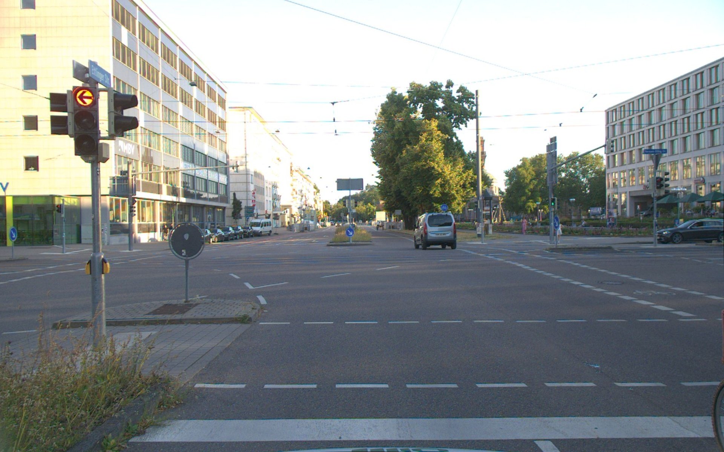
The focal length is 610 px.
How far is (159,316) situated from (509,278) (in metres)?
9.99

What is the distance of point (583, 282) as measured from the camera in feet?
50.8

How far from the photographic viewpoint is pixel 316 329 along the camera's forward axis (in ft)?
30.1

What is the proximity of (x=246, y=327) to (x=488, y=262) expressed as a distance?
13531 millimetres

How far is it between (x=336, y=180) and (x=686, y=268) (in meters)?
30.5

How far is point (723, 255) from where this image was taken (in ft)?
73.3

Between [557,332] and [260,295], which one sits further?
[260,295]

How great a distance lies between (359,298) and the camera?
12.8 meters

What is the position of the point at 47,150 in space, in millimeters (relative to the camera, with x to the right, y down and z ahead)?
(-27536, -5927, 52357)

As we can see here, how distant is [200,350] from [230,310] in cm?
285

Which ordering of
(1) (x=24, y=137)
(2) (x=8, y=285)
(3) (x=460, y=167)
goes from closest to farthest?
(2) (x=8, y=285) → (1) (x=24, y=137) → (3) (x=460, y=167)

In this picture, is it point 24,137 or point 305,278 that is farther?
point 24,137

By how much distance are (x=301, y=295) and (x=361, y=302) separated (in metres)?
1.73

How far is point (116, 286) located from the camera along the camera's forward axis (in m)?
16.2

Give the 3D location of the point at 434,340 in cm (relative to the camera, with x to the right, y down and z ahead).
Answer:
(90, 153, 828)

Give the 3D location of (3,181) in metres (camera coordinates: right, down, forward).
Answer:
(-31.25, -3.32, 52.21)

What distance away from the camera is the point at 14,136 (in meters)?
52.3

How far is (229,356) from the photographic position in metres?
7.24

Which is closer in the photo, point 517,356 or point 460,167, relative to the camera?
point 517,356

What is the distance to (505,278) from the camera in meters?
16.7

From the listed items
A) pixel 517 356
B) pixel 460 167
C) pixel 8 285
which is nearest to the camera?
pixel 517 356

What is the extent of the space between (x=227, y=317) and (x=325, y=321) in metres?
1.59

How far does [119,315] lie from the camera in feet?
33.5
